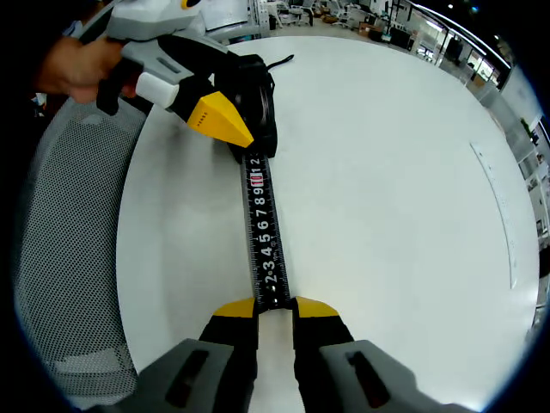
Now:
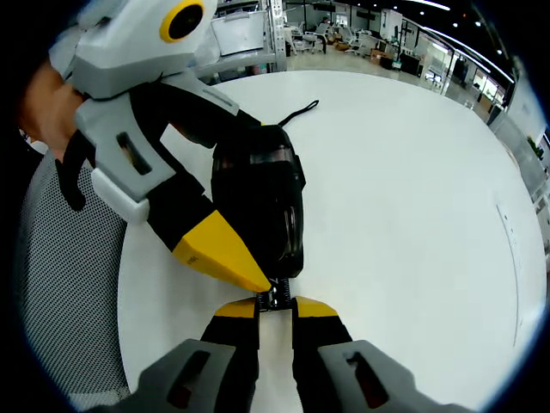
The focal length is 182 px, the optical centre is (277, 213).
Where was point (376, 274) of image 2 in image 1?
[345, 159]
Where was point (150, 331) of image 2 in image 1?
[151, 233]
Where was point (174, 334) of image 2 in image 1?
[173, 226]
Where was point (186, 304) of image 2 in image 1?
[186, 195]
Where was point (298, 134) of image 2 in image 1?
[278, 77]
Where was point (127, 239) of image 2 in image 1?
[135, 167]
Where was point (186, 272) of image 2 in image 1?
[188, 172]
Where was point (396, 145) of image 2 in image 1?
[362, 84]
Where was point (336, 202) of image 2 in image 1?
[308, 114]
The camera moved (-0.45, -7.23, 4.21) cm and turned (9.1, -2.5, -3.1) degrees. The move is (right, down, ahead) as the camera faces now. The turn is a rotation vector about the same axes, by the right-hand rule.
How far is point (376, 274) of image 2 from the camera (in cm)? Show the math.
Same point in image 1: (345, 159)
Lens distortion: too large to triangulate
Depth: about 12.6 cm
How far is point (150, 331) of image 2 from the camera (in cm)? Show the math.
Same point in image 1: (151, 233)
Lens distortion: too large to triangulate
Depth: about 11.1 cm
